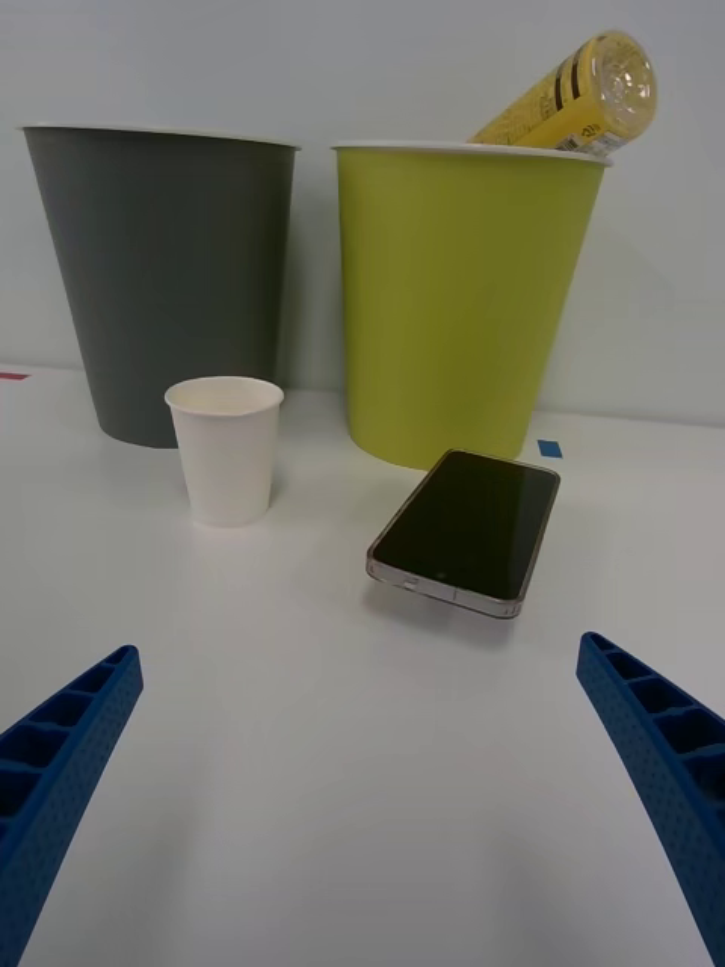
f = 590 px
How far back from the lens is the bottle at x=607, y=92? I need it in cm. 34.8
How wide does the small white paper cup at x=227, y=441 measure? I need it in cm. 5.7
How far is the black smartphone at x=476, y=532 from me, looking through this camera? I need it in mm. 325
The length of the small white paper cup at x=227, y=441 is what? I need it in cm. 10.0
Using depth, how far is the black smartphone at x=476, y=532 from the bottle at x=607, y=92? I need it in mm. 273
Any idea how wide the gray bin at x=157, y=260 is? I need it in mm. 163
